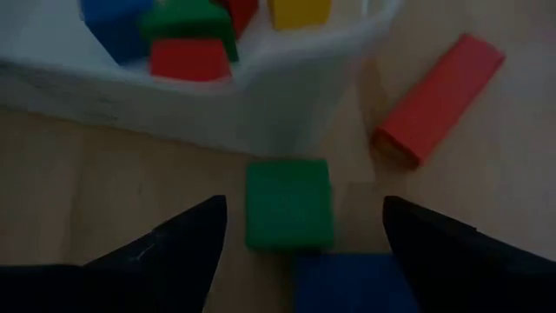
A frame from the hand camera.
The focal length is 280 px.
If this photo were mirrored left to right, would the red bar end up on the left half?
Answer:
yes
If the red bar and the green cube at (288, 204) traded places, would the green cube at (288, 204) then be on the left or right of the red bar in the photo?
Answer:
right
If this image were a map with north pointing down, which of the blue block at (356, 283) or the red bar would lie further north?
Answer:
the blue block
